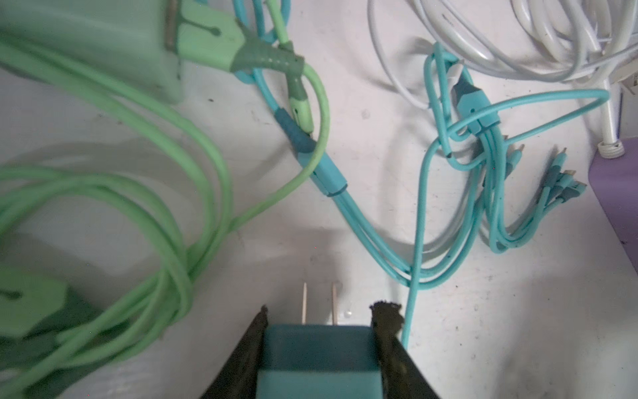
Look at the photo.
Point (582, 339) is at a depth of 20 cm.
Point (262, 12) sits 9 cm from the camera.
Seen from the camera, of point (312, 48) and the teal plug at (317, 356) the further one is point (312, 48).
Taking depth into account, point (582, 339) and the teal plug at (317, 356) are 27 cm apart.
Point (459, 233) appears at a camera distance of 13 cm.
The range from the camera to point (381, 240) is 10 cm.
